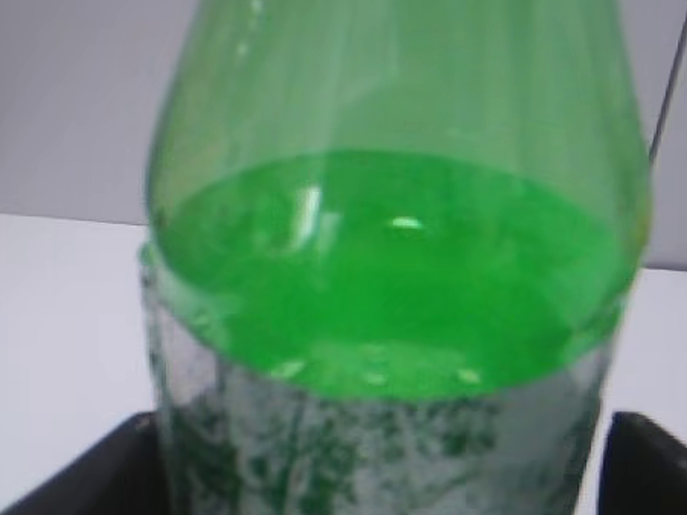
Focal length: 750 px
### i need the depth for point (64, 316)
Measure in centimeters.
33.1

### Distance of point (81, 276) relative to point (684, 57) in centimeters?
30.4

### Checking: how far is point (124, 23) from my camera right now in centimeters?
37.4

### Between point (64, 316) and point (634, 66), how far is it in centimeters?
28.7

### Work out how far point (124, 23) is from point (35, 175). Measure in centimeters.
9.9

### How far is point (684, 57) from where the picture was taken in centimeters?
35.4

